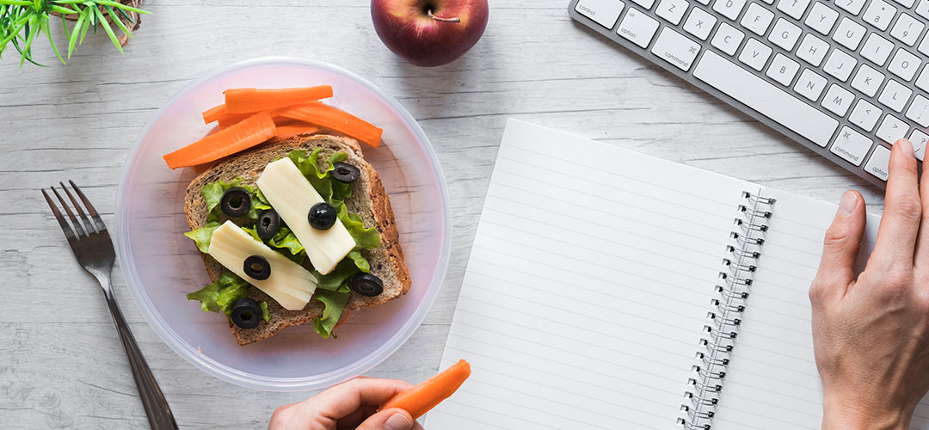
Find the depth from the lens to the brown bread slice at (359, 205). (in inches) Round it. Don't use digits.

seventeen inches

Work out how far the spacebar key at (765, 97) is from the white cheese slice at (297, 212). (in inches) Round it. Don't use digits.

eleven inches

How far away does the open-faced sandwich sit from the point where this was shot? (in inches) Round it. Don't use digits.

sixteen inches

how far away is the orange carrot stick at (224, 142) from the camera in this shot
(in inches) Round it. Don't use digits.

seventeen inches

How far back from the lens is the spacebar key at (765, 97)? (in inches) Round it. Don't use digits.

seventeen inches

